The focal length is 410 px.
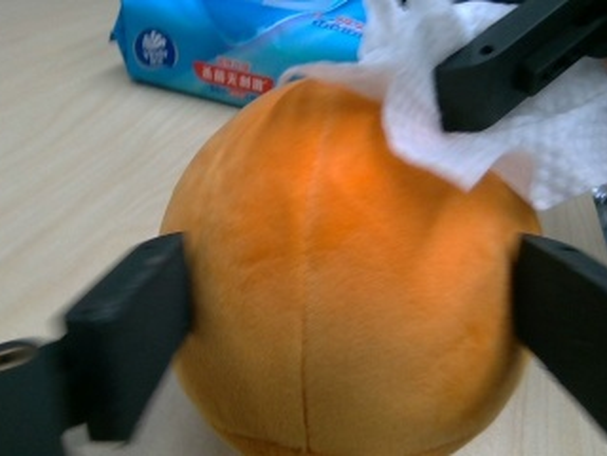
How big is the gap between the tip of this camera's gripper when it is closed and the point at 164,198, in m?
0.153

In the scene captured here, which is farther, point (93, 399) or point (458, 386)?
point (458, 386)

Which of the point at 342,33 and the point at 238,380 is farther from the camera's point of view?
the point at 342,33

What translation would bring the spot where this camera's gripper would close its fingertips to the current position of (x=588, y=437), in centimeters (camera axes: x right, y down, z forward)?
(9.8, 7.9, 4.4)

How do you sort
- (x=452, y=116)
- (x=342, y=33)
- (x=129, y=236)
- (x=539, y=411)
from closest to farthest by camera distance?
(x=452, y=116)
(x=539, y=411)
(x=129, y=236)
(x=342, y=33)

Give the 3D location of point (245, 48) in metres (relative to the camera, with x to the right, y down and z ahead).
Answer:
(-0.040, -0.123, 0.284)

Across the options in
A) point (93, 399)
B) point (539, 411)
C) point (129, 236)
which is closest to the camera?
point (93, 399)

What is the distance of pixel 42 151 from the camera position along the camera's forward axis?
0.254 m

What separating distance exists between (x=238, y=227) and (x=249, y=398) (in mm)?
33

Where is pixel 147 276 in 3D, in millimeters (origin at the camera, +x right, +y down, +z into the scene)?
(-26, 8, 70)

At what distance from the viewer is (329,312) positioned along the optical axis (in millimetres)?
81

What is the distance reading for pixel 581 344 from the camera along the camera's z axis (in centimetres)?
7.1

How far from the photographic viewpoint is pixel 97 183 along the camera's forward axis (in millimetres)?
238

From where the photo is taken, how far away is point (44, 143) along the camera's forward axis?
0.855ft

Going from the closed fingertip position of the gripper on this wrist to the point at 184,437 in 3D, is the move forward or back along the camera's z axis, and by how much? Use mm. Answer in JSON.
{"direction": "forward", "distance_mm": 33}

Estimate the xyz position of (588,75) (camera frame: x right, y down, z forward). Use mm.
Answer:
(76, -41, 107)

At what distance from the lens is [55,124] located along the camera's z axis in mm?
277

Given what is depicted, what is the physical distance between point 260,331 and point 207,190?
32 millimetres

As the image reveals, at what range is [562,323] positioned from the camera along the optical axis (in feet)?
0.248

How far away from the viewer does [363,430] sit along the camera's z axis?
0.274 feet

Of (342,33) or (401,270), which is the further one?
(342,33)

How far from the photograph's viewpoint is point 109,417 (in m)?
0.062

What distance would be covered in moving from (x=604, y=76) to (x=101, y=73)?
34.7cm

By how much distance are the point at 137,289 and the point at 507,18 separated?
0.099 meters

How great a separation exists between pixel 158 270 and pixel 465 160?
0.241ft

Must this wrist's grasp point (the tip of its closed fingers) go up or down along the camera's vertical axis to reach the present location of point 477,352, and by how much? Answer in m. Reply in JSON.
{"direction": "down", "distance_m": 0.022}

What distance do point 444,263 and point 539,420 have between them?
117 mm
